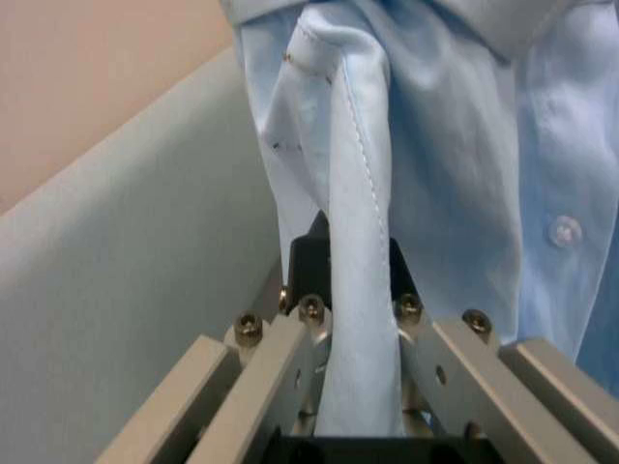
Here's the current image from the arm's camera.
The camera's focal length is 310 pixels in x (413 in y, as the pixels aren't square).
Pixel <69, 351> or pixel <206, 190>, which one's closer?

pixel <69, 351>

Tell me how far into the scene pixel <213, 124> sits, measured from the camera. Measure in centimeters. Digits only.

61.1

Depth-wise, which is further back, pixel <168, 170> or pixel <53, 393>?

pixel <168, 170>

From the camera, how far is pixel <19, 240>? Measure in centimeters. Digits only.

38.1

